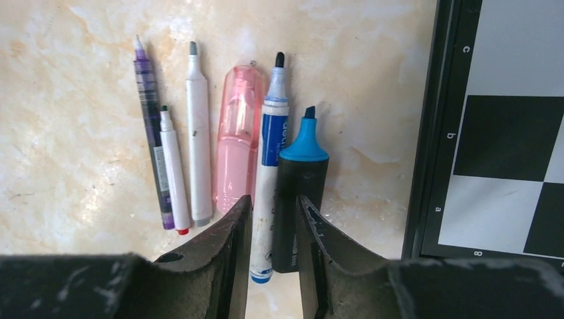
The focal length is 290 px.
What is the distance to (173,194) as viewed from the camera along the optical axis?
186 millimetres

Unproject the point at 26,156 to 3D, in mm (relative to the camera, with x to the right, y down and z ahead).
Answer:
(-198, -4, 221)

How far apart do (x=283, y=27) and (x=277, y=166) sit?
0.07 metres

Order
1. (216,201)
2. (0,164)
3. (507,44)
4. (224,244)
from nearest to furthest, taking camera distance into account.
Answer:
(224,244) → (507,44) → (216,201) → (0,164)

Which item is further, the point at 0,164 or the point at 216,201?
the point at 0,164

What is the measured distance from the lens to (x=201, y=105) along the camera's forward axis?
0.16 metres

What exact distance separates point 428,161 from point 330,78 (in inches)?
2.48

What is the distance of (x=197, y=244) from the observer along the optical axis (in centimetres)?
8.3

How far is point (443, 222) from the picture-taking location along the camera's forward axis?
0.14 metres

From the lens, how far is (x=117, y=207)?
21.3cm

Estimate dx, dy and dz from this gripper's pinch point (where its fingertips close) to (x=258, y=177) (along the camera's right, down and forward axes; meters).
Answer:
(-0.009, -0.011, 0.014)

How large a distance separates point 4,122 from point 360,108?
0.853ft

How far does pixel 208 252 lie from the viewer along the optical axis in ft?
0.25

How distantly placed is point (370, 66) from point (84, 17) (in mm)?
173

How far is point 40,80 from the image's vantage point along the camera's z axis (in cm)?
19.7

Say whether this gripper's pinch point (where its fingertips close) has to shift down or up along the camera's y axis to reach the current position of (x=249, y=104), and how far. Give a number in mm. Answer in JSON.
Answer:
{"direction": "up", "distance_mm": 51}

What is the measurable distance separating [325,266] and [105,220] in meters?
0.21

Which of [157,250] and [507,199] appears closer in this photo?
[507,199]

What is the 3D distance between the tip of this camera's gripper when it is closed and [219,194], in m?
0.04

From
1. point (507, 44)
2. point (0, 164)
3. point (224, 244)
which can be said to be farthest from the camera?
point (0, 164)

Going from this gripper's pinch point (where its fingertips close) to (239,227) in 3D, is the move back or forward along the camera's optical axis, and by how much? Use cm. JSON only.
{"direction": "back", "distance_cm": 5.0}

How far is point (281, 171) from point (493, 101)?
0.325 feet

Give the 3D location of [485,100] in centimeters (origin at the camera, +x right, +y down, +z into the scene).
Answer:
(8.4, -2.6, 11.8)

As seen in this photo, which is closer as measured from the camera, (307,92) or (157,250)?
(307,92)

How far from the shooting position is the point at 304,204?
0.13 m

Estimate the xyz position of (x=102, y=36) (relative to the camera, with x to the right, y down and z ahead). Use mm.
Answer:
(-111, -77, 175)

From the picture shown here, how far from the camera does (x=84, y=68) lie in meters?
0.18
